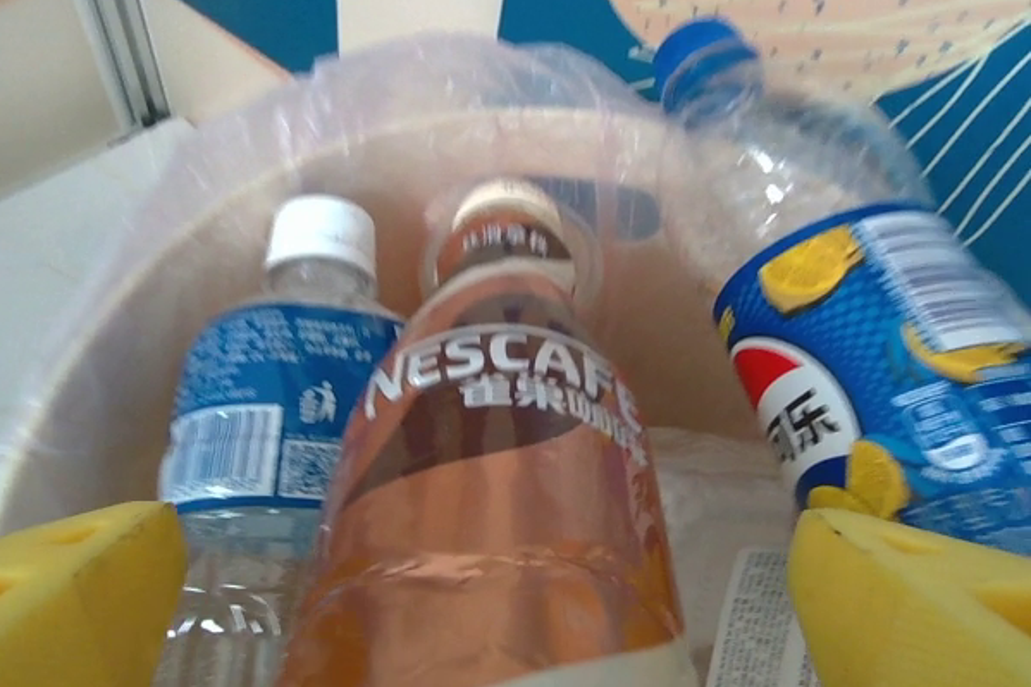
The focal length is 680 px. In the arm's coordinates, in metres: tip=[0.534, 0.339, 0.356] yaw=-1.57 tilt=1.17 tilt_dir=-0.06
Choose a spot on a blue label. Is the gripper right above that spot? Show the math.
Blue label: pixel (276, 376)
Where the gripper would land: (486, 536)
Gap right in the image ≈ -0.041 m
Gap up in the image ≈ 0.046 m
Image right, in the arm's axes = (cos(yaw), sin(yaw)) = (cos(-1.57), sin(-1.57)) = (0.001, -1.000)
Image up, in the arm's axes = (-sin(yaw), cos(yaw)) = (1.000, 0.001)
Move = gap right * image right + gap up * image up = -0.041 * (0.001, -1.000) + 0.046 * (1.000, 0.001) = (0.046, 0.041) m
New position = tip + move = (0.534, 0.339) + (0.046, 0.041) = (0.580, 0.380) m
Length of the move = sqrt(0.046^2 + 0.041^2) = 0.062 m
Lined up (within 0.02 m)? 0.062 >= 0.02, so no
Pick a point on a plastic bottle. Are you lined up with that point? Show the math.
Plastic bottle: pixel (880, 346)
Where the gripper would land: (486, 536)
Gap right in the image ≈ 0.079 m
Gap up in the image ≈ 0.043 m
Image right, in the arm's axes = (cos(yaw), sin(yaw)) = (cos(-1.57), sin(-1.57)) = (0.001, -1.000)
Image up, in the arm's axes = (-sin(yaw), cos(yaw)) = (1.000, 0.001)
Move = gap right * image right + gap up * image up = 0.079 * (0.001, -1.000) + 0.043 * (1.000, 0.001) = (0.043, -0.079) m
New position = tip + move = (0.534, 0.339) + (0.043, -0.079) = (0.577, 0.260) m
Length of the move = sqrt(0.043^2 + (-0.079)^2) = 0.090 m
Lined up (within 0.02 m)? 0.090 >= 0.02, so no
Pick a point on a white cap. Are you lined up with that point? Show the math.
White cap: pixel (317, 224)
Where the gripper would land: (486, 536)
Gap right in the image ≈ -0.041 m
Gap up in the image ≈ 0.100 m
Image right, in the arm's axes = (cos(yaw), sin(yaw)) = (cos(-1.57), sin(-1.57)) = (0.001, -1.000)
Image up, in the arm's axes = (-sin(yaw), cos(yaw)) = (1.000, 0.001)
Move = gap right * image right + gap up * image up = -0.041 * (0.001, -1.000) + 0.100 * (1.000, 0.001) = (0.100, 0.041) m
New position = tip + move = (0.534, 0.339) + (0.100, 0.041) = (0.634, 0.380) m
Length of the move = sqrt(0.100^2 + 0.041^2) = 0.108 m
Lined up (within 0.02 m)? 0.108 >= 0.02, so no
